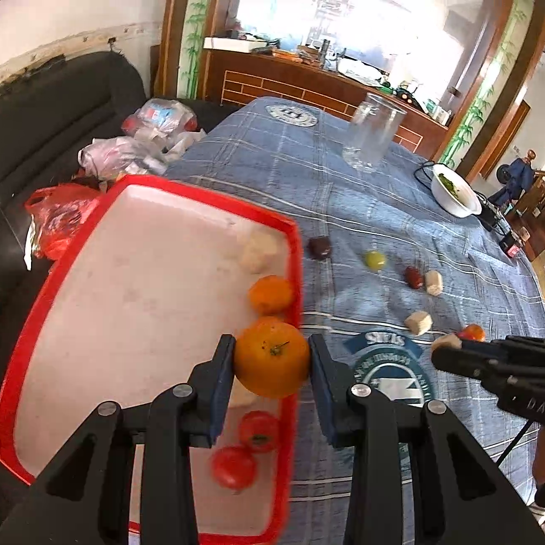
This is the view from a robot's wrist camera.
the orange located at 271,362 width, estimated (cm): 3.4
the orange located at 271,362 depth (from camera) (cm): 9.9
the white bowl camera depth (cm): 45.6
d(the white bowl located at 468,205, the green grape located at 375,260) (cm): 40.0
